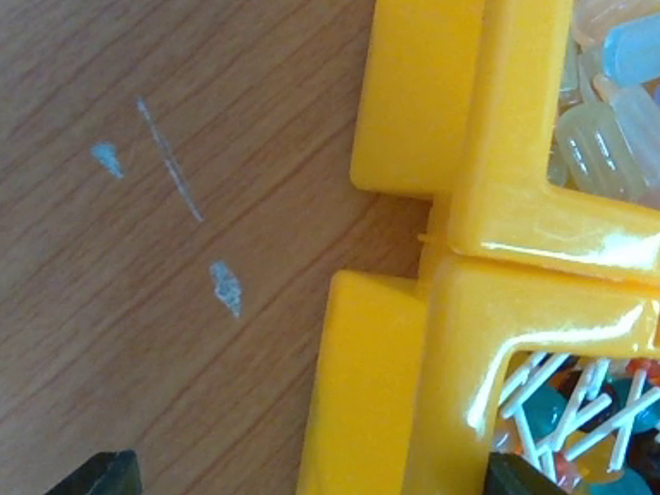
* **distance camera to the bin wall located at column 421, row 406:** 3 inches
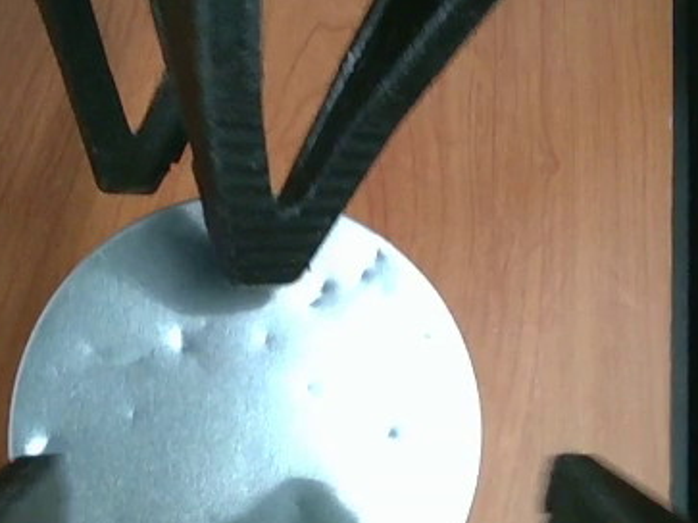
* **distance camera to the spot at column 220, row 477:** 5 inches
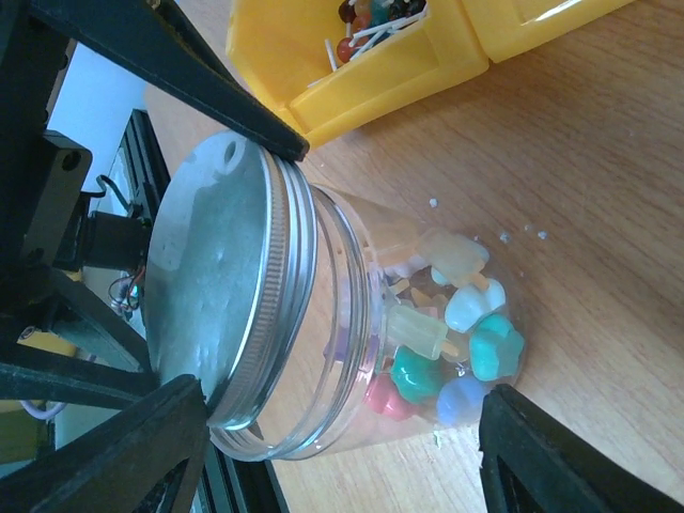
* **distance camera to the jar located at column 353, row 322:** 4 inches
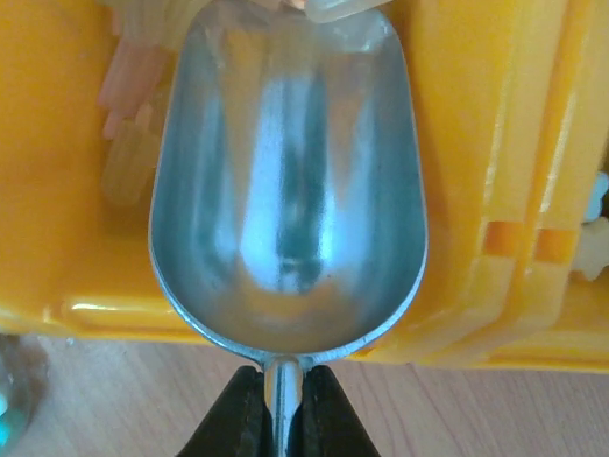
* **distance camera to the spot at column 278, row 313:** 4 inches
